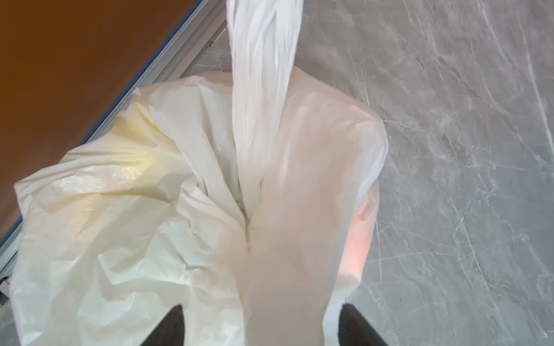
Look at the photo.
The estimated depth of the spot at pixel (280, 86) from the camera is 0.118 meters.
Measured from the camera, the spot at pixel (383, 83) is 0.279 meters away.
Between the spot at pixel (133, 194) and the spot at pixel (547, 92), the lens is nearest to the spot at pixel (133, 194).
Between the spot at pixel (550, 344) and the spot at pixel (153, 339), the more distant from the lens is the spot at pixel (550, 344).
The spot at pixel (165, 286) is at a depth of 0.134 meters.
